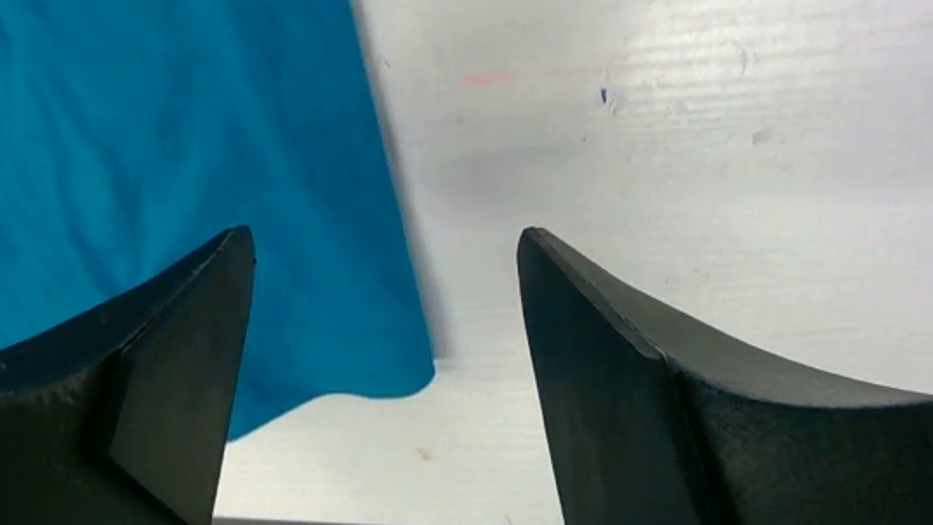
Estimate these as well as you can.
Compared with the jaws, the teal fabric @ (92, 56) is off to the left.
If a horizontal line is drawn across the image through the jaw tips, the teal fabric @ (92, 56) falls above it.
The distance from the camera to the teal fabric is 21.0 centimetres.
